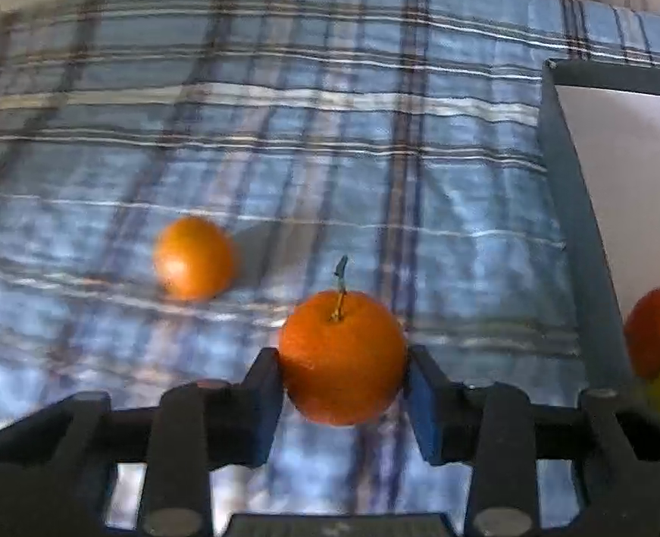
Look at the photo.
Prompt: Of the smaller orange near [195, 258] and the green stem near [338, 309], which sits deeper in the scene? Format: JSON
Response: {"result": "smaller orange"}

Prompt: Report the depth value at the spot at [27, 227]. Measure in mm. Format: JSON
Response: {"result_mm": 256}

Prompt: How far from the camera would you say the spot at [329, 182] is in mm? Format: JSON
Response: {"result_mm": 258}

Prompt: Is the distance from the camera to the spot at [376, 139] smaller than the distance from the camera to the spot at [71, 417]? Format: JSON
Response: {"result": false}

Prompt: i need the depth for the spot at [640, 77]
Measure in mm. Format: JSON
Response: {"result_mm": 241}

Prompt: Report the depth value at the spot at [24, 340]. Measure in mm. Format: JSON
Response: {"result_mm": 213}

Prompt: From this vantage point, how far off is the spot at [416, 92] in mm? Format: JSON
Response: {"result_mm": 299}

